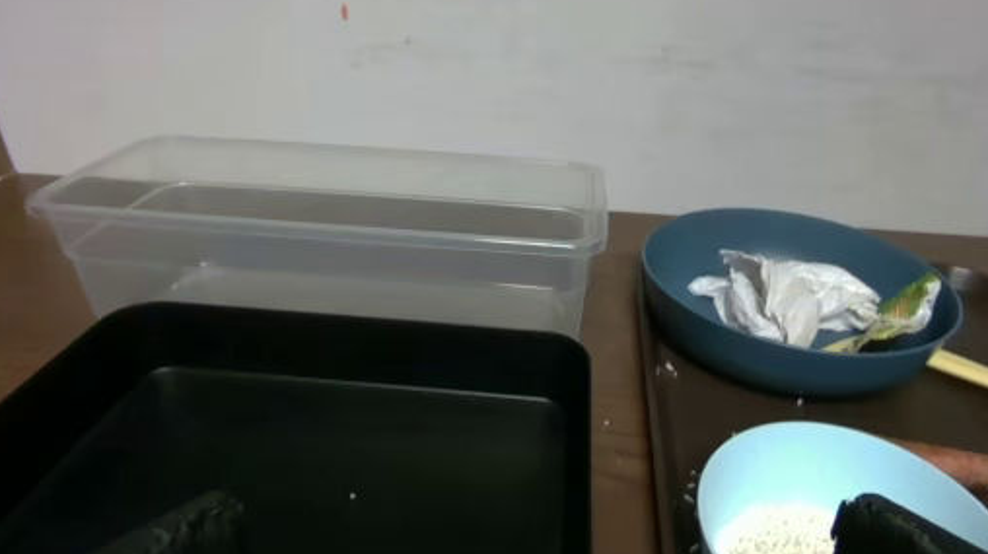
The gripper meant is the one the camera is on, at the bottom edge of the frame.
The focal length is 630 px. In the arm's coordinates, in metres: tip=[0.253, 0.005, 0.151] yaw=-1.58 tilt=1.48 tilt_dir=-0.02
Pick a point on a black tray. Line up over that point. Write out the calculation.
Black tray: at (265, 481)
Spot straight below the gripper: below the image
Gap right in the image ≈ -0.122 m
Gap up in the image ≈ 0.152 m
Image right, in the arm's axes = (cos(yaw), sin(yaw)) = (cos(-1.58), sin(-1.58)) = (-0.009, -1.000)
Image up, in the arm's axes = (-sin(yaw), cos(yaw)) = (1.000, -0.009)
Move = gap right · image right + gap up · image up = -0.122 · (-0.009, -1.000) + 0.152 · (1.000, -0.009) = (0.153, 0.121) m
Goal = tip + move = (0.253, 0.005) + (0.153, 0.121) = (0.406, 0.126) m
Length of the move = √(0.153² + 0.121²) = 0.195 m
Already lined up (within 0.02 m)? 0.195 ≥ 0.02, so no
